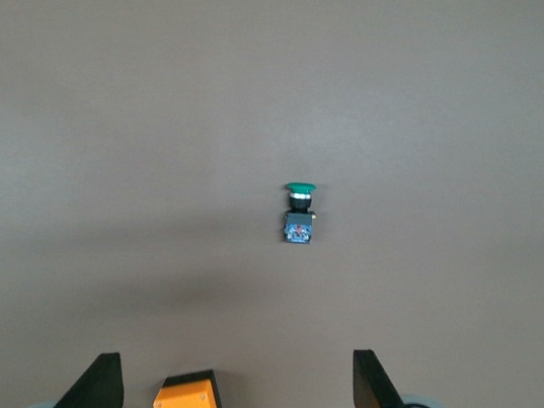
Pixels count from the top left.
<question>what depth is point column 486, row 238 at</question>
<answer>0.543 m, roughly.</answer>
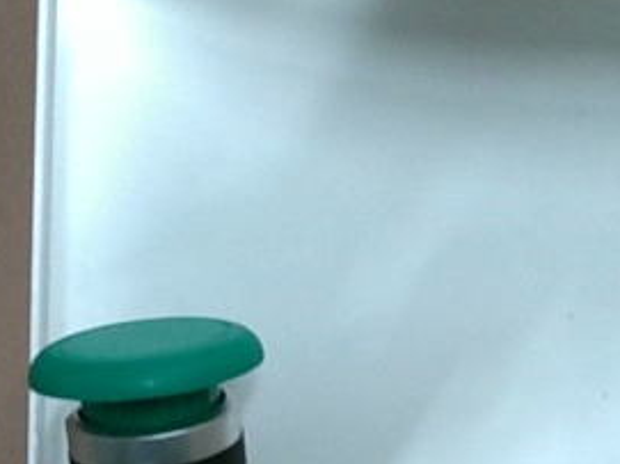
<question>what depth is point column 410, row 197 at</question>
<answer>0.176 m, roughly.</answer>
